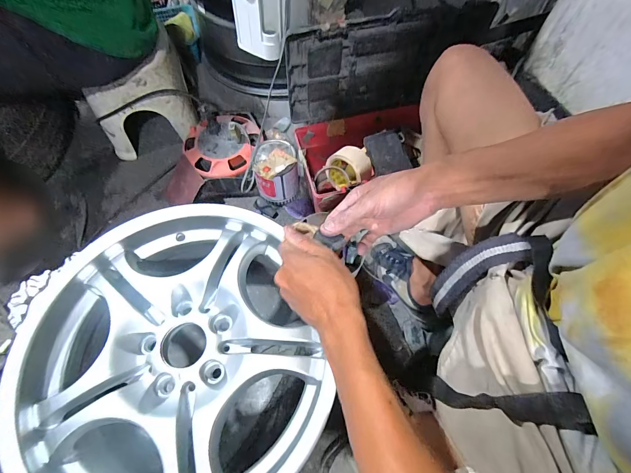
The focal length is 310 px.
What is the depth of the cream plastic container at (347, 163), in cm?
72.6
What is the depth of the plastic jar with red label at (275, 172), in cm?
75.1
